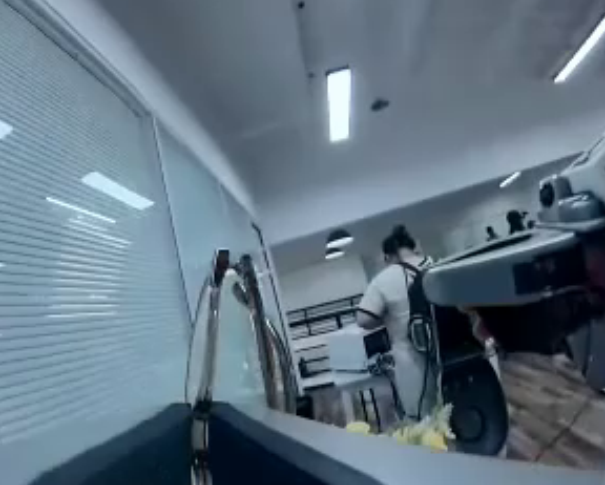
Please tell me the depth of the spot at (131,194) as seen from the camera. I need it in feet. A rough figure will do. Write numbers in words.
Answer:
Three feet.
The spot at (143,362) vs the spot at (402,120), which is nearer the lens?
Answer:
The spot at (143,362).
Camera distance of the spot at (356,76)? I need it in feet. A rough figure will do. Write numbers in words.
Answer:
Twelve feet.
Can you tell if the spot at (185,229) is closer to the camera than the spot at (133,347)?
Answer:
No.
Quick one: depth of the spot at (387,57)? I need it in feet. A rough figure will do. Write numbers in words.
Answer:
Eleven feet.
